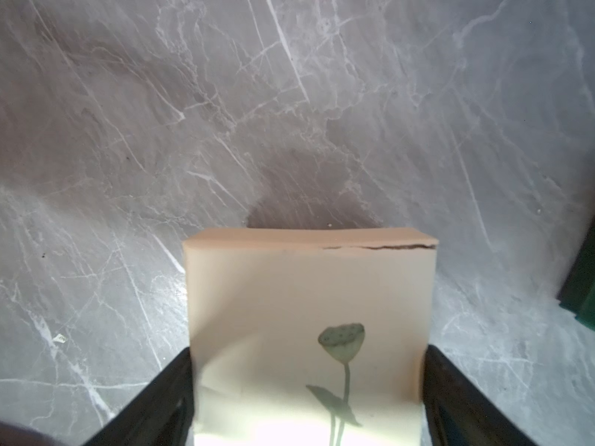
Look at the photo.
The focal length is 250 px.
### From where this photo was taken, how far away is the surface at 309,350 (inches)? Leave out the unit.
4

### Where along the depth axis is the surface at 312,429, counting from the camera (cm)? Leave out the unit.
9

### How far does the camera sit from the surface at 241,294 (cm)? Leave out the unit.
9

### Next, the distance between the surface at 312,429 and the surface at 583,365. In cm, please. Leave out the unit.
17

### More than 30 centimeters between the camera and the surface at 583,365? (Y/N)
N

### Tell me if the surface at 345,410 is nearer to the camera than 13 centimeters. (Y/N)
Y

